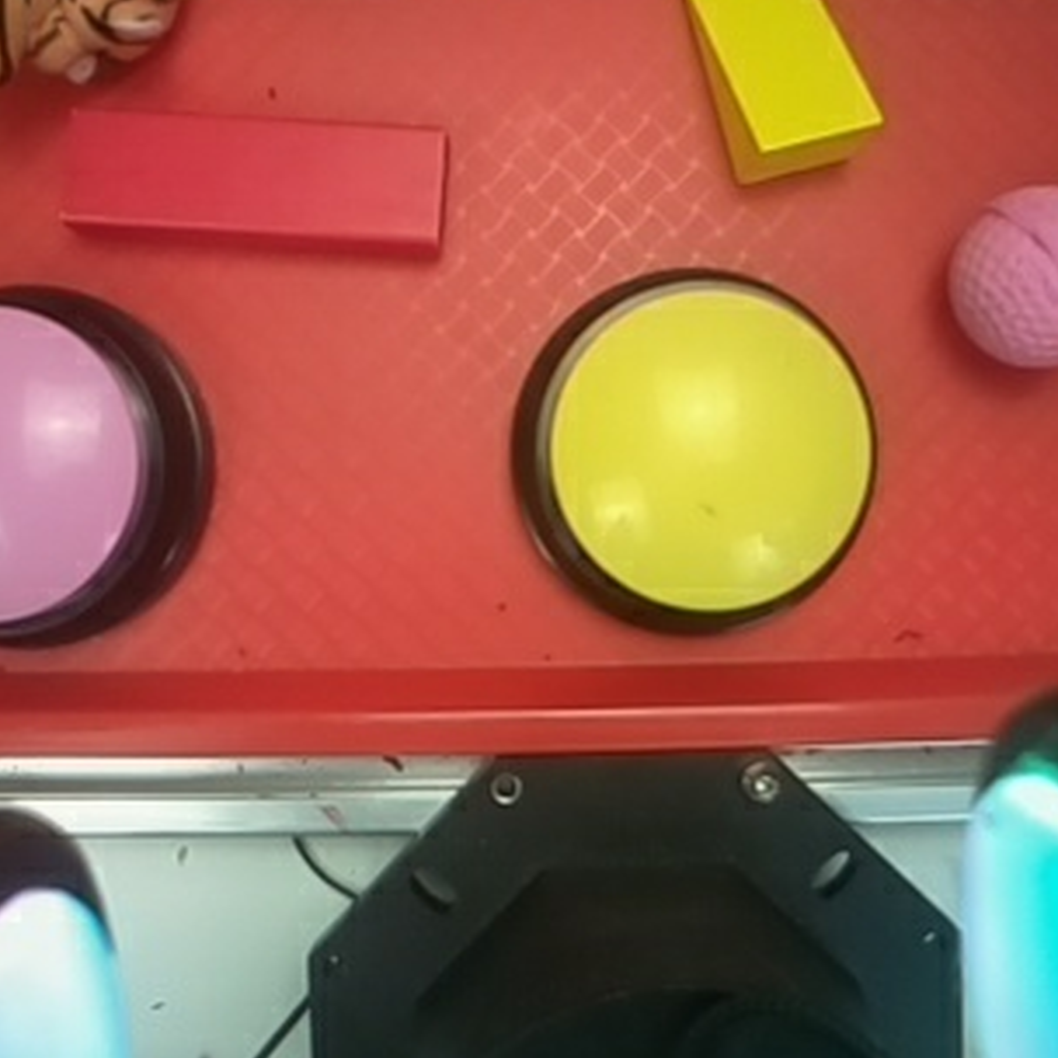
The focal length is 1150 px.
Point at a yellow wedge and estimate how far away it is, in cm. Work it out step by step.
Pixel: (770, 53)
Opposite edges: (708, 75), (841, 36)
Span in the image = sqrt((841 - 708)^2 + (75 - 36)^2) = 139 px
True span ≈ 3.3 cm
Depth = focal length * true span / span in the image = 1150 * 3.3 / 139 = 27.3 cm
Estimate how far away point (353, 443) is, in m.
0.29
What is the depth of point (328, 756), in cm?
28.9
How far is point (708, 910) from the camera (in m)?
0.24
